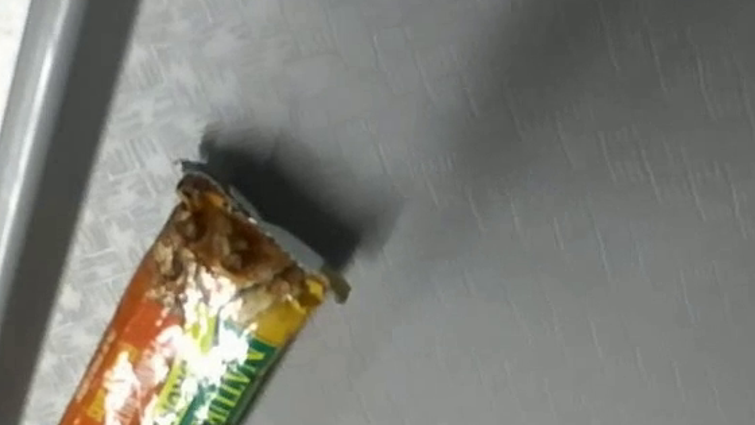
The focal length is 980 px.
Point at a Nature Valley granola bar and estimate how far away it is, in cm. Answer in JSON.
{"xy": [158, 383], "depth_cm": 24.9}
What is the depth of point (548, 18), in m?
0.223
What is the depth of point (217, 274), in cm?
23.5
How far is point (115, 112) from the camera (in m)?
0.244
